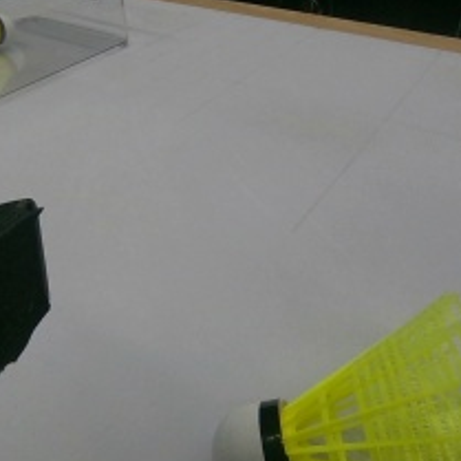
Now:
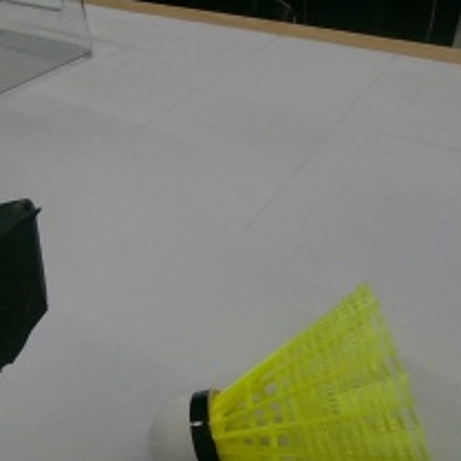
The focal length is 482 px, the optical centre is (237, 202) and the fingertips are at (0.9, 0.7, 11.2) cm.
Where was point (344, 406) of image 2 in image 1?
[440, 428]
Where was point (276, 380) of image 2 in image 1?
[356, 395]
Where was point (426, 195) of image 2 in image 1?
out of view
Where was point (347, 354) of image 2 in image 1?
[440, 371]
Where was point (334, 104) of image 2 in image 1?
[379, 101]
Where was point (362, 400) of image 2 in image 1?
out of view
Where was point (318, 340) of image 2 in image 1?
[403, 354]
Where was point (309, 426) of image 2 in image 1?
[399, 448]
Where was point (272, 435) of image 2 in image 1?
[354, 453]
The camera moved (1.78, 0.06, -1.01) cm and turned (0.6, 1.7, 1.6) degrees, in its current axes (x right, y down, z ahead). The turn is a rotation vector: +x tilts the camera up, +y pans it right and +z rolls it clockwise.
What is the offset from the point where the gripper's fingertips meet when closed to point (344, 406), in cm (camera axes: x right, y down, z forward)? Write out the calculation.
Match in image 1: (440, 428)
Lens distortion: small
With the camera's turn undone = (440, 428) rotated by (-0.6, -1.7, -1.6) degrees = (431, 426)
Parallax in x = 431 - 344 = 87 px
Pixels from centre = 431 - 237 = 194 px
Depth = (focal length × move right - pixels from centre × move ahead) / parallax = (482 × 1.78 - 194 × (-1.01)) / 87 = (857.96 - (-195.94)) / 87 = 1053.9 / 87 = 12.1 cm
Right of the camera = (x - centre x) × depth / focal length = (344 - 237) × 12.1 / 482 = 2.7 cm
Down from the camera = (y - centre y) × depth / focal length = (406 - 202) × 12.1 / 482 = 5.1 cm
Offset = (right, down, depth) - fingertips = (2.7, 5.1, 12.1) - (0.9, 0.7, 11.2) = (1.8, 4.4, 0.9) cm
Between the fingers? no
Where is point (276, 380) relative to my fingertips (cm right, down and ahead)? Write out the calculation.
Match in image 1: (356, 395)
Lens distortion: small
With the camera's turn undone = (356, 395) rotated by (-0.6, -1.7, -1.6) degrees = (347, 396)
Parallax in x = 347 - 276 = 71 px
Pixels from centre = 347 - 237 = 110 px
Depth = (focal length × move right - pixels from centre × move ahead) / parallax = (482 × 1.78 - 110 × (-1.01)) / 71 = (857.96 - (-111.1)) / 71 = 969.06 / 71 = 13.6 cm
Right of the camera = (x - centre x) × depth / focal length = (276 - 237) × 13.6 / 482 = 1.1 cm
Down from the camera = (y - centre y) × depth / focal length = (380 - 202) × 13.6 / 482 = 5.0 cm
Offset = (right, down, depth) - fingertips = (1.1, 5.0, 13.6) - (0.9, 0.7, 11.2) = (0.2, 4.3, 2.4) cm
Between the fingers? no
